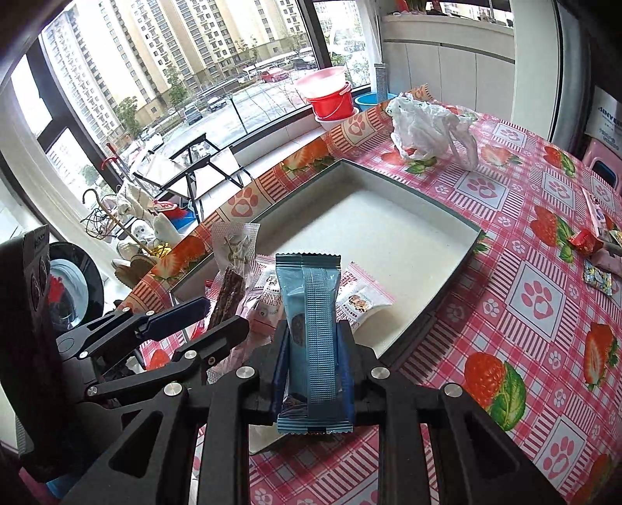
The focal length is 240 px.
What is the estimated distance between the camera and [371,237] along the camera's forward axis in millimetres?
254

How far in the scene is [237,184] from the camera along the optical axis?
100.5 centimetres

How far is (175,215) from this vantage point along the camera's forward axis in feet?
4.081

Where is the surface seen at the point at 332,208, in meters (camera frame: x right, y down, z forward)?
(0.024, -0.072, 0.293)

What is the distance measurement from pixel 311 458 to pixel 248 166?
171.1 centimetres

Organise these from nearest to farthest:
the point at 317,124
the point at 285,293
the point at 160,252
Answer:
the point at 285,293
the point at 160,252
the point at 317,124

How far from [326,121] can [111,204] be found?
1.430 metres

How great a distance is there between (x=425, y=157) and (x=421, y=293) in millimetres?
208

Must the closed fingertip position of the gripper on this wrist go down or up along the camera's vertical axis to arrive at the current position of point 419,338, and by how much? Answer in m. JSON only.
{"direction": "down", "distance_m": 0.025}

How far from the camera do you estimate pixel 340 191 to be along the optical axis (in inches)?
12.14

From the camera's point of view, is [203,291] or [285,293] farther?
[203,291]

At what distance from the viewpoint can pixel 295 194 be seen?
0.286 meters

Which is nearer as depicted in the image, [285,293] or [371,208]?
[285,293]

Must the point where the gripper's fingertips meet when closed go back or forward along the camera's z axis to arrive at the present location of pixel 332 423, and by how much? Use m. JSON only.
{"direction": "back", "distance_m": 0.046}

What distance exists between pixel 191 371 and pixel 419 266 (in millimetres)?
210

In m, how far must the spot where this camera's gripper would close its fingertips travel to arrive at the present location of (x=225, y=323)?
0.056

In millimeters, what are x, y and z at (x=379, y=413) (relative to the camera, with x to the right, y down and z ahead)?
(21, 47, 64)

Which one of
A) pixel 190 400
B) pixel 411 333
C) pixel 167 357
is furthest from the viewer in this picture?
pixel 167 357

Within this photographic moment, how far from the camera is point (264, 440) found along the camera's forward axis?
0.534 feet

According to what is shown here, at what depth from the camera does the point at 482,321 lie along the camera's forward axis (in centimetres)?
17.1

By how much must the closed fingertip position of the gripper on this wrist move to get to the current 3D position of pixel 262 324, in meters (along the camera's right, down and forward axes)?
(-0.048, 0.017, 0.081)

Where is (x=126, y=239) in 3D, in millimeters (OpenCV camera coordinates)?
(-1022, -144, 1008)

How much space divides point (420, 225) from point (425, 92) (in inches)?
17.24

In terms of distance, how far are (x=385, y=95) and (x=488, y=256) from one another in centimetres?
191.6

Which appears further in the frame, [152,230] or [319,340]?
[152,230]

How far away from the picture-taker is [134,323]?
13.0 centimetres

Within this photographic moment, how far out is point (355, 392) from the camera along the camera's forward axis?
71 mm
